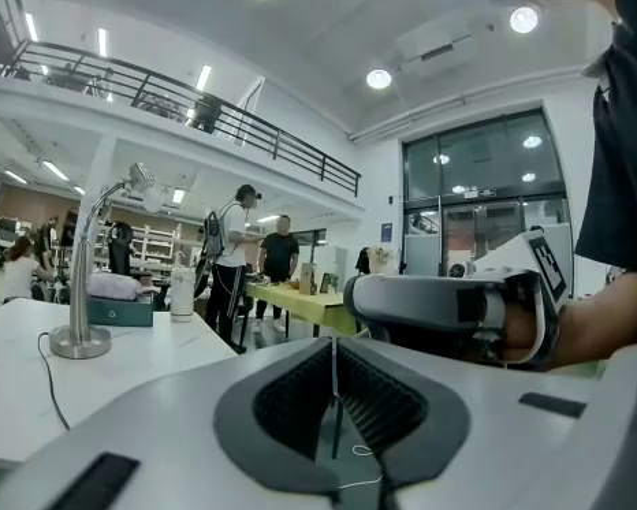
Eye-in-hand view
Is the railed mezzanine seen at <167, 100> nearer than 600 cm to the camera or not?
Yes.
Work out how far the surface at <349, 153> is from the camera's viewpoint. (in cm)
519.7 cm.
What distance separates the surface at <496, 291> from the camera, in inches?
4.2 in.
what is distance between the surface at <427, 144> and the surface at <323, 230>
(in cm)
393.7 cm.
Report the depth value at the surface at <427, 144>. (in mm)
4291 mm.
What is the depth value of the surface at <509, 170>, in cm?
295.3 cm.
